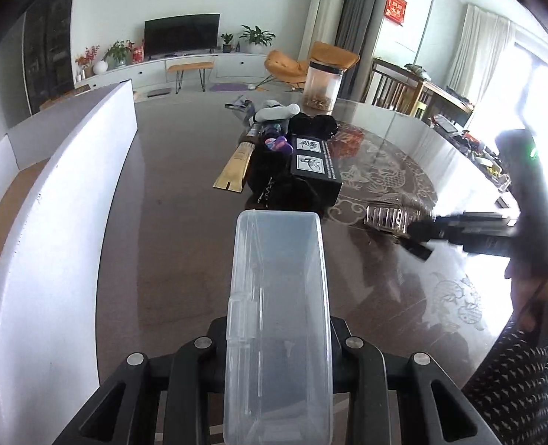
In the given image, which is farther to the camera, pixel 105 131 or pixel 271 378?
pixel 105 131

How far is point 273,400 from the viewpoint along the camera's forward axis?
6.1cm

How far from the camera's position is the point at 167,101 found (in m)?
0.463

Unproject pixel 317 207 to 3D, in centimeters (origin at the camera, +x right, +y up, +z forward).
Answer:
(4.4, 1.5, 22.9)

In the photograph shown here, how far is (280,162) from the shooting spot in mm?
222

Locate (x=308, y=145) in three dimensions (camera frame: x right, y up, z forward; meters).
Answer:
(0.040, 0.092, 0.260)

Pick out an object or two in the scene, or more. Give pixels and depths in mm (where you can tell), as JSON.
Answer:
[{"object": "table", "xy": [162, 244], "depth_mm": 198}, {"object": "clear plastic box", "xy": [277, 318]}, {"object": "black case", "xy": [315, 169], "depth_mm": 224}, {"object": "jar", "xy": [323, 86], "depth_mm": 461}]

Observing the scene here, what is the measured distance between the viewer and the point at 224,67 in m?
2.184

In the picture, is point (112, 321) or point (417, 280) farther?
point (417, 280)

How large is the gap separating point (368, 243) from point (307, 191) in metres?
0.086

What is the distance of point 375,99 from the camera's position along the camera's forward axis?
2.198 m

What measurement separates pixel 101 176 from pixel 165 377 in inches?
9.60

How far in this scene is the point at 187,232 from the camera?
21.0 centimetres

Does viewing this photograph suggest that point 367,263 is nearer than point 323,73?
Yes

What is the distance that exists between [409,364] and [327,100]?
21.94 inches

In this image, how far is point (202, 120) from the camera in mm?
386

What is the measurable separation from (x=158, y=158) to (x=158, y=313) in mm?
224

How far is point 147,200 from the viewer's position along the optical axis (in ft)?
0.763
